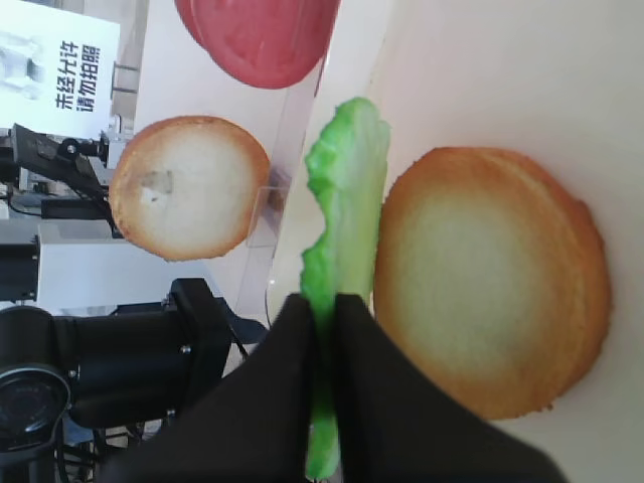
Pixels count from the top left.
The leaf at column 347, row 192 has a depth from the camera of 5 in.
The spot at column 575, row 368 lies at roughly 6 in from the camera.
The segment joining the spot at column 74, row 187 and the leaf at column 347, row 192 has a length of 42 in.
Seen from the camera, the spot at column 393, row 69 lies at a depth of 9 in.
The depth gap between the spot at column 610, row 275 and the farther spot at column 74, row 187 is 35 in.
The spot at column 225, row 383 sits 3 in from the camera.
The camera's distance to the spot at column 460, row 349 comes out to 7 in.
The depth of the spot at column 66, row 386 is 15 in.
